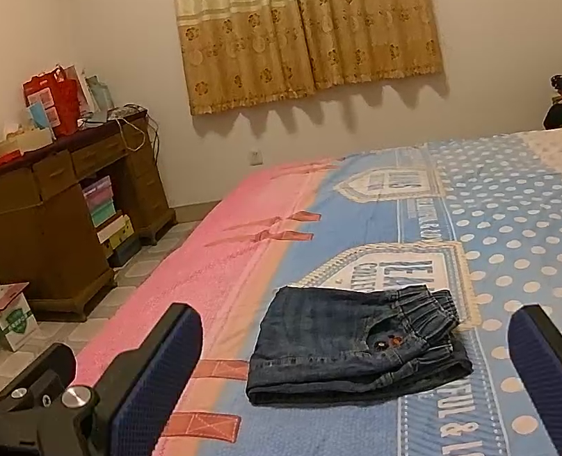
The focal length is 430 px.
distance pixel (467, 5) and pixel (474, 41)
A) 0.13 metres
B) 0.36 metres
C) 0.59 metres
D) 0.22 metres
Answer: D)
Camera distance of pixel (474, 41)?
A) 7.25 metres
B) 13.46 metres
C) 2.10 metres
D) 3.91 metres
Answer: C)
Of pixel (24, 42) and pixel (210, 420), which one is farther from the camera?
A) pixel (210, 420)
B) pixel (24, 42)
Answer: B)
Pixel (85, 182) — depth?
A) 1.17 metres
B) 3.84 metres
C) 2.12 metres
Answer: C)
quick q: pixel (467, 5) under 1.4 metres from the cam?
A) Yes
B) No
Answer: B)
